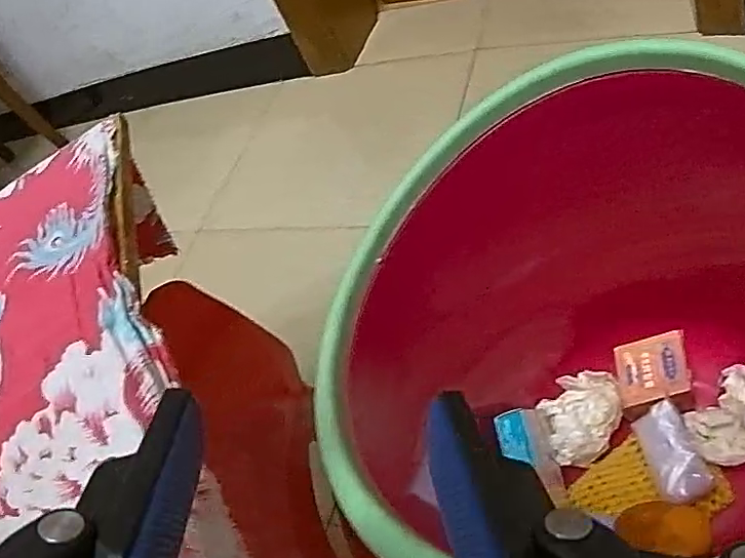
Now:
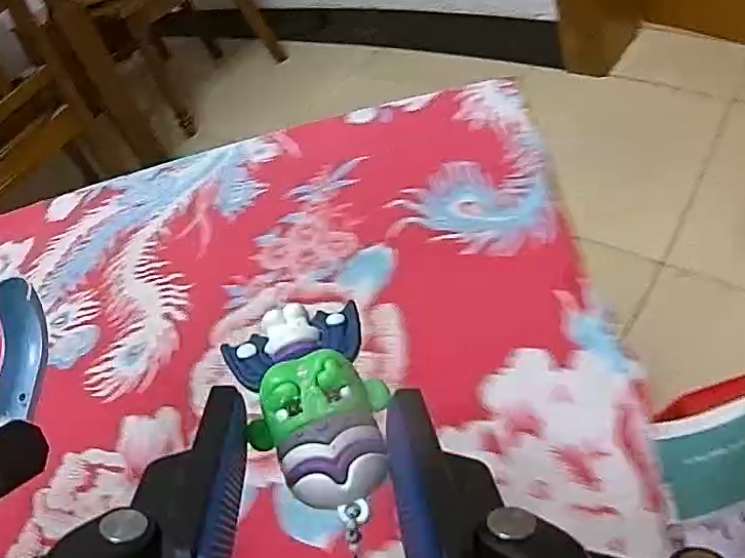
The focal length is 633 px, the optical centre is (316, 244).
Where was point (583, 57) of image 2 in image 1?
[325, 58]
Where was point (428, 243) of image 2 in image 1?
[28, 281]
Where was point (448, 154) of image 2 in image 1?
[53, 201]
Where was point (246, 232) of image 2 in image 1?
out of view
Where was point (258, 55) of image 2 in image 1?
[42, 148]
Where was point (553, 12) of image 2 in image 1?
[283, 26]
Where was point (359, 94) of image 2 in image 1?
hidden
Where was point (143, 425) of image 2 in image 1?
out of view
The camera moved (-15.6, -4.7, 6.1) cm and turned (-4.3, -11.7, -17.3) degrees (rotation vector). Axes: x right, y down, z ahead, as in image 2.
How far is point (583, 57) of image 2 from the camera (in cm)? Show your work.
Match in image 1: (325, 58)
Lens distortion: too large to triangulate
Estimated depth ≈ 129.1 cm
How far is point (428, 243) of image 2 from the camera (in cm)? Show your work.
Match in image 1: (28, 281)
Lens distortion: too large to triangulate
Estimated depth ≈ 32.8 cm
